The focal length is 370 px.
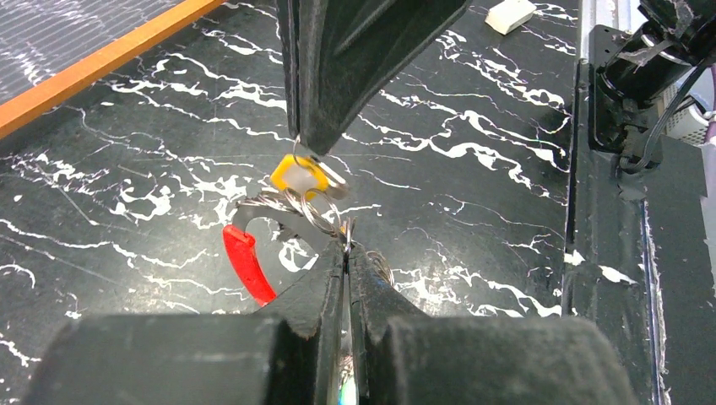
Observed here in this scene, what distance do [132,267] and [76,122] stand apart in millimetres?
146

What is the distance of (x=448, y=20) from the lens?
0.415 ft

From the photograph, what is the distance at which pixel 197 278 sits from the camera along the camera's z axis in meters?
0.256

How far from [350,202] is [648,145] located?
291 millimetres

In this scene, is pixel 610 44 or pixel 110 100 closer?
pixel 110 100

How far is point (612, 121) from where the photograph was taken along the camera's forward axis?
0.369m

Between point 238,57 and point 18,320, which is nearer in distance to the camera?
point 18,320

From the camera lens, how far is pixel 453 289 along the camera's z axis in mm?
274

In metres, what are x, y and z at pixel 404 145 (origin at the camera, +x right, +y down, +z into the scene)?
(0.049, -0.055, 0.332)

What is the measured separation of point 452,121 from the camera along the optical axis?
0.353 metres

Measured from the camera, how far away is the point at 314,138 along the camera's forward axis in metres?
0.130

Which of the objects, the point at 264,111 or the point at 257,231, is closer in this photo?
the point at 257,231

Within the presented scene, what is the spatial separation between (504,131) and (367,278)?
0.307 m

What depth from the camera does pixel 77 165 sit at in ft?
0.937

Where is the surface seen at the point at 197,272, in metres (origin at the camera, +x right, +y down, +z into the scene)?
(-0.109, 0.047, 0.258)

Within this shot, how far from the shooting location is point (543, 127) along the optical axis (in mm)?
363

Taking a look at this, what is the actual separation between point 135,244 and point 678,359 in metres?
0.407
